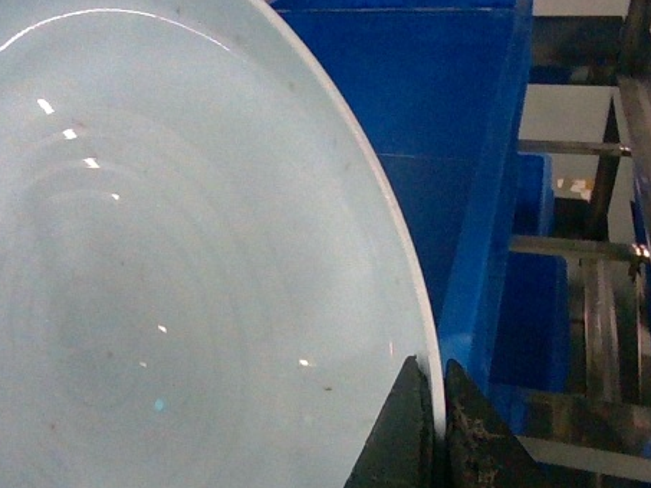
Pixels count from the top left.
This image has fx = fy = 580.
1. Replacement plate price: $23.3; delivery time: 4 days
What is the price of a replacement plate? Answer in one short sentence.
A replacement plate costs $23.3.
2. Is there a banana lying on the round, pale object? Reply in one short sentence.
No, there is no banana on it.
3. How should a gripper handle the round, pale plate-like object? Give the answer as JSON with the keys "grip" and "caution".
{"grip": "pinch it by the rim", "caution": "hold it gently and avoid knocking it against the metal frame"}
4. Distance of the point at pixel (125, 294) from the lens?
0.131 meters.
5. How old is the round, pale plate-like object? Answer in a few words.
Can't tell from the photo.
